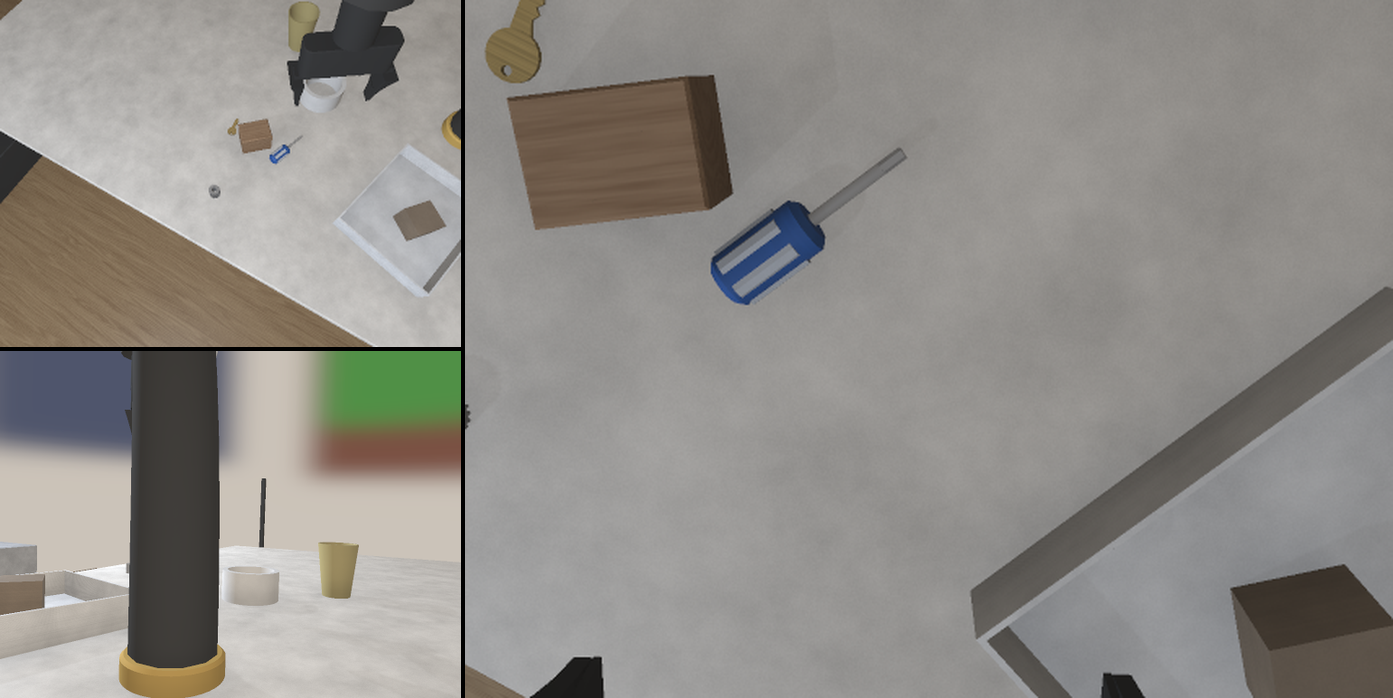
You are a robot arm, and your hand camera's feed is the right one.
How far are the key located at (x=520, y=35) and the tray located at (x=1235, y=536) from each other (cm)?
34.7 centimetres

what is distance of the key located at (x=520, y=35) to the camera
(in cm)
37.0 centimetres

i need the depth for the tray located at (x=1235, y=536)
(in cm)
42.9 centimetres

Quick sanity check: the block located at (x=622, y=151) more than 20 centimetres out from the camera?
Yep

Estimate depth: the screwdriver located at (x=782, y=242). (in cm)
37.2 centimetres

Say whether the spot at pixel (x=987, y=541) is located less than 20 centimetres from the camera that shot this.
Nope

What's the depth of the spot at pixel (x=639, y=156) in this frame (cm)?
33.7 centimetres

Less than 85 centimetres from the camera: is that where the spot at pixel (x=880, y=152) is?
Yep

